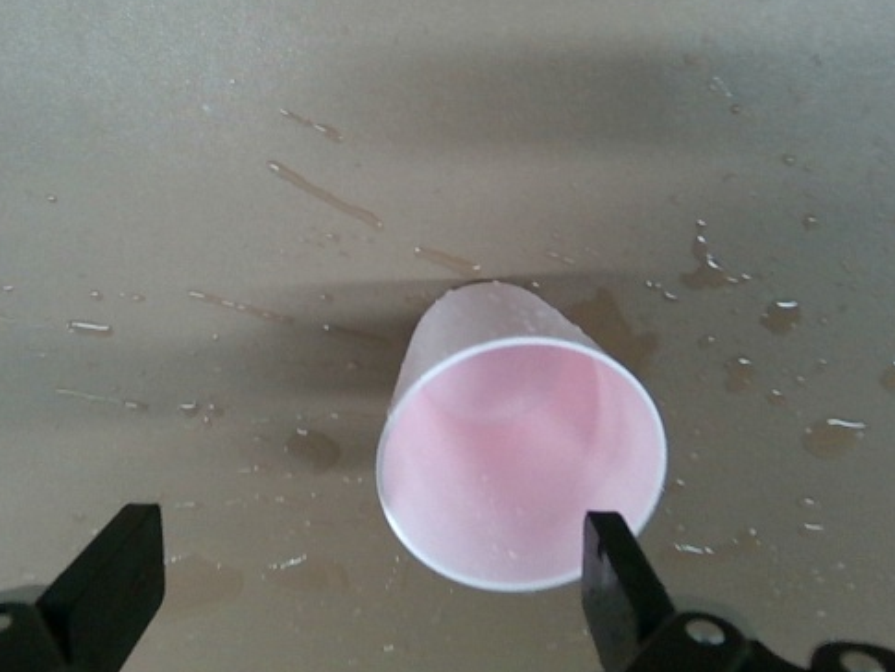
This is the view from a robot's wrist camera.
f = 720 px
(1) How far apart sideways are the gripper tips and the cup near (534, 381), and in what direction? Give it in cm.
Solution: 5.3 centimetres to the right
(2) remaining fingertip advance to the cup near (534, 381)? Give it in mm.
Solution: 106 millimetres
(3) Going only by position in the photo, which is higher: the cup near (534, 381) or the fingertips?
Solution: the cup near (534, 381)
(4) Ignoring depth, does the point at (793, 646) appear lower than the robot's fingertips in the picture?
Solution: yes
